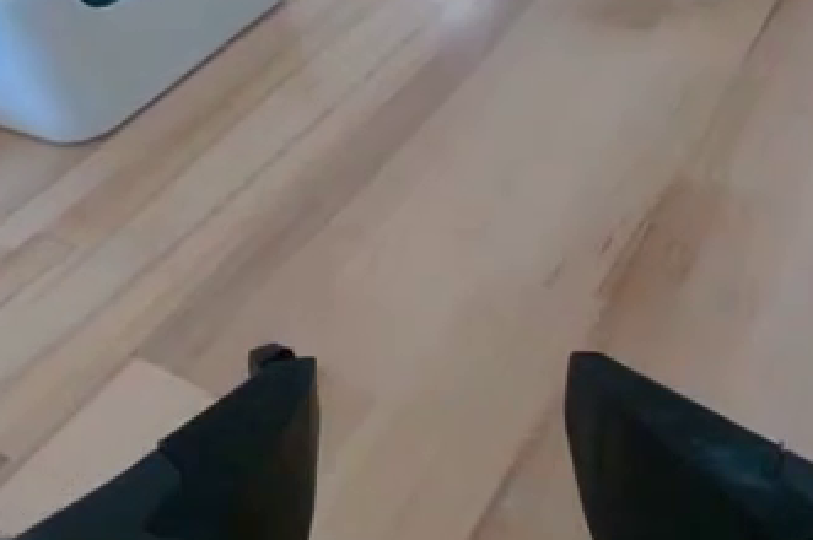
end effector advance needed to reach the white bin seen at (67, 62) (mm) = 284
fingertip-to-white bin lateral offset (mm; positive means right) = -159
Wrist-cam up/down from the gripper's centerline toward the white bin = up
